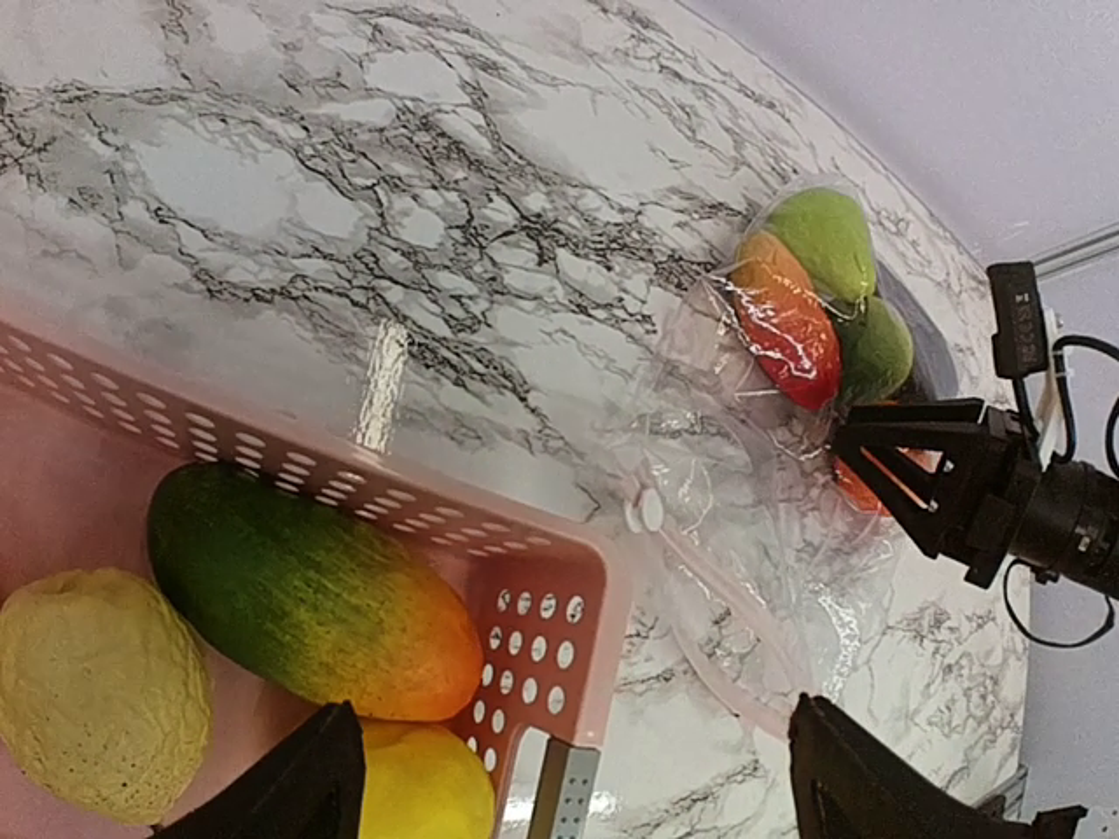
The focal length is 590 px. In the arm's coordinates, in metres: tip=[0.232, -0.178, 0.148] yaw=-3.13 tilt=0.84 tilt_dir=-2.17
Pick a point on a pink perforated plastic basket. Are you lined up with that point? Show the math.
Pink perforated plastic basket: pixel (95, 423)
Going straight down, the gripper lands at: (430, 671)
Error right in the picture: about -0.115 m
Error up in the picture: about 0.074 m
Picture right, in the arm's axes = (cos(yaw), sin(yaw)) = (cos(-3.13), sin(-3.13)) = (-1.000, -0.012)
Picture up, in the arm's axes = (-sin(yaw), cos(yaw)) = (0.012, -1.000)
Move = error right * picture right + error up * picture up = -0.115 * (-1.000, -0.012) + 0.074 * (0.012, -1.000) = (0.116, -0.073) m
Target = tip + move = (0.232, -0.178) + (0.116, -0.073) = (0.348, -0.251) m
Distance to move = sqrt(0.116^2 + (-0.073)^2) = 0.137 m
Lined up (within 0.02 m)? 0.137 >= 0.02, so no
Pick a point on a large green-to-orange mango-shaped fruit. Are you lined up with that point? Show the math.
Large green-to-orange mango-shaped fruit: pixel (317, 602)
Going straight down, the gripper lands at: (430, 671)
Error right in the picture: about -0.032 m
Error up in the picture: about 0.020 m
Picture right, in the arm's axes = (cos(yaw), sin(yaw)) = (cos(-3.13), sin(-3.13)) = (-1.000, -0.012)
Picture up, in the arm's axes = (-sin(yaw), cos(yaw)) = (0.012, -1.000)
Move = error right * picture right + error up * picture up = -0.032 * (-1.000, -0.012) + 0.020 * (0.012, -1.000) = (0.032, -0.020) m
Target = tip + move = (0.232, -0.178) + (0.032, -0.020) = (0.264, -0.198) m
Distance to move = sqrt(0.032^2 + (-0.020)^2) = 0.038 m
Lined up (within 0.02 m)? 0.038 >= 0.02, so no
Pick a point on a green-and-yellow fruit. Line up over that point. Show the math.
Green-and-yellow fruit: pixel (817, 222)
Going straight down, the gripper lands at: (430, 671)
Error right in the picture: about 0.237 m
Error up in the picture: about 0.233 m
Picture right, in the arm's axes = (cos(yaw), sin(yaw)) = (cos(-3.13), sin(-3.13)) = (-1.000, -0.012)
Picture up, in the arm's axes = (-sin(yaw), cos(yaw)) = (0.012, -1.000)
Move = error right * picture right + error up * picture up = 0.237 * (-1.000, -0.012) + 0.233 * (0.012, -1.000) = (-0.234, -0.236) m
Target = tip + move = (0.232, -0.178) + (-0.234, -0.236) = (-0.002, -0.414) m
Distance to move = sqrt((-0.234)^2 + (-0.236)^2) = 0.332 m
Already lined up (within 0.02 m)? 0.332 >= 0.02, so no
